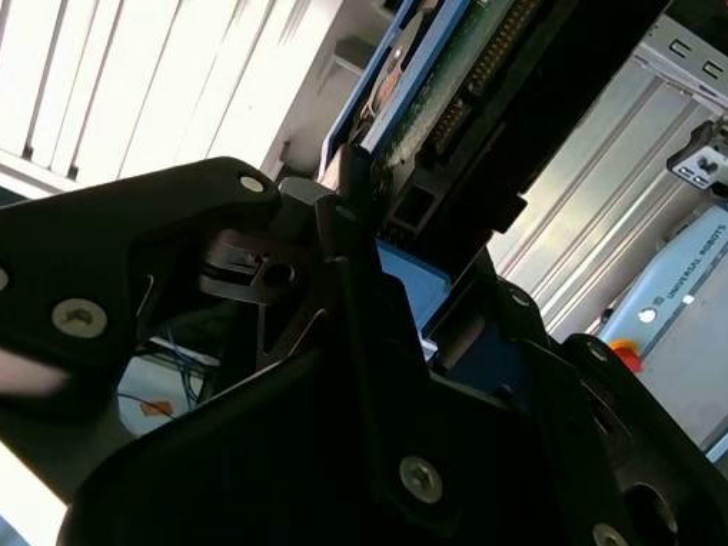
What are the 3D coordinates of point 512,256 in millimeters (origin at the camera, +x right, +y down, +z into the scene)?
(142, -16, 540)

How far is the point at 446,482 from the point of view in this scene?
7.1 cm

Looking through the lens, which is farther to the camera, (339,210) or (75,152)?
(75,152)

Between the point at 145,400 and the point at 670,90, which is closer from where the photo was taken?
the point at 670,90

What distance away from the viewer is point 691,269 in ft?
1.638

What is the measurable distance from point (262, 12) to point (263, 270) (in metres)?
0.369

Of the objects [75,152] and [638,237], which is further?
[638,237]

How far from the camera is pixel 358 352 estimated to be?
0.271 ft

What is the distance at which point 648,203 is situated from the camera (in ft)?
1.674

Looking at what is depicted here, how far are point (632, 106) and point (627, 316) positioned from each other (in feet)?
0.626

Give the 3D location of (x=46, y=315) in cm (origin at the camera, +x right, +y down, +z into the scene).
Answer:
(-4.0, 0.5, 7.0)

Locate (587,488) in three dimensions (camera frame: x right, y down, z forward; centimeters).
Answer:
(3.1, 3.0, 7.9)

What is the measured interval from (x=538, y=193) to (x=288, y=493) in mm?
478

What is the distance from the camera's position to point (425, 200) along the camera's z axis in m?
0.129

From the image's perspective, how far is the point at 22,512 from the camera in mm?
70

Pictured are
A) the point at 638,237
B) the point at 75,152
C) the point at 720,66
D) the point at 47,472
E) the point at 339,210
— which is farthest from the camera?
the point at 638,237

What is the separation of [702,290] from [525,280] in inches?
6.23

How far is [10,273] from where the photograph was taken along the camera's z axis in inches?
2.86

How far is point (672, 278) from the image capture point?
50.5 centimetres

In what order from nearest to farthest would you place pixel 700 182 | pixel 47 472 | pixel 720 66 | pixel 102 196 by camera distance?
pixel 47 472 < pixel 102 196 < pixel 720 66 < pixel 700 182

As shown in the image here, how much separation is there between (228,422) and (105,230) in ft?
0.121

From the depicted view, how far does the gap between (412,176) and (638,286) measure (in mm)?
451

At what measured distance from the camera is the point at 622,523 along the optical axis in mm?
76
